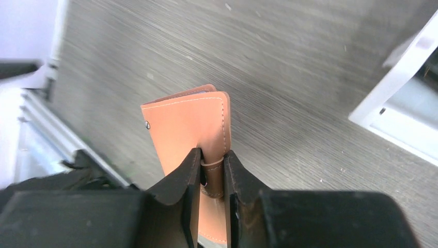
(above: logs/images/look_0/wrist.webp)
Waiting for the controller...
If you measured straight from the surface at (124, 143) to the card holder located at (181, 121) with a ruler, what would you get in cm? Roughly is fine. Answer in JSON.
{"result_cm": 24}
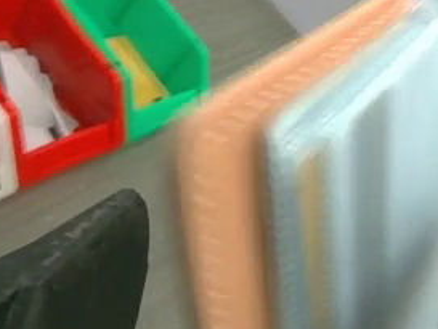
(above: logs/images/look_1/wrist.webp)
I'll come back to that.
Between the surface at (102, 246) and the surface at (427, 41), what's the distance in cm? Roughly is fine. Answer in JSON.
{"result_cm": 7}
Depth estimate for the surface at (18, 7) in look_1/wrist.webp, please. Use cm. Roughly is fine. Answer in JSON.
{"result_cm": 69}
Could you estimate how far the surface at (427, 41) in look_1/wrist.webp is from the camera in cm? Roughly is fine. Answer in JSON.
{"result_cm": 12}
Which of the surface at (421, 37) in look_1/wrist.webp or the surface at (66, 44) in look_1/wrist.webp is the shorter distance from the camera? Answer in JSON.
{"result": "surface at (421, 37) in look_1/wrist.webp"}
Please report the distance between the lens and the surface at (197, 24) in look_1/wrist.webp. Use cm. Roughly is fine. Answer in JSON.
{"result_cm": 89}
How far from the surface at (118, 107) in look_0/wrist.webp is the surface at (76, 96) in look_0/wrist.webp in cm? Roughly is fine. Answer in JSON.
{"result_cm": 10}
